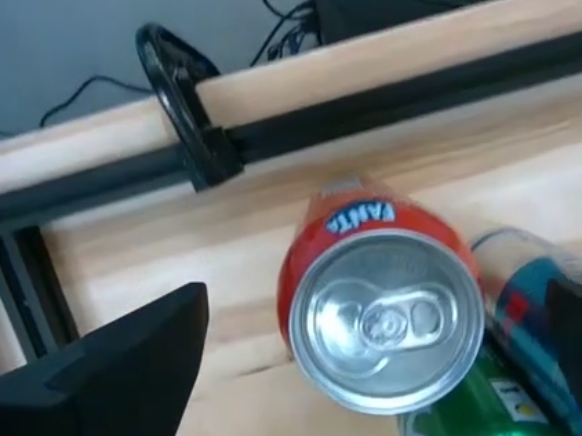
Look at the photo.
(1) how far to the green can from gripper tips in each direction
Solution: 1.6in to the right / 2.3in down / 0.7in forward
